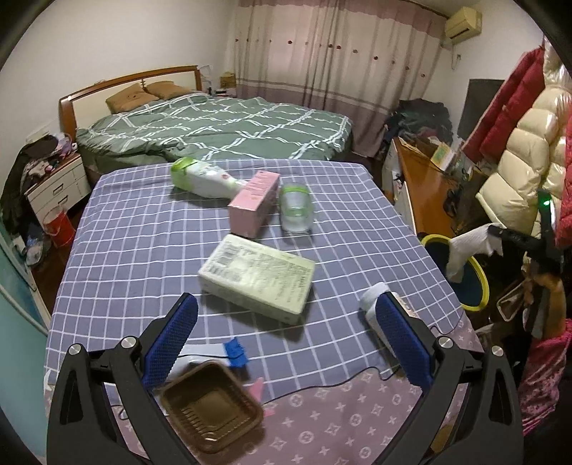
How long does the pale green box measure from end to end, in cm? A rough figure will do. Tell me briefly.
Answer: About 12 cm.
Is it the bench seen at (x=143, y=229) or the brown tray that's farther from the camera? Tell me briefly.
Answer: The bench is deeper.
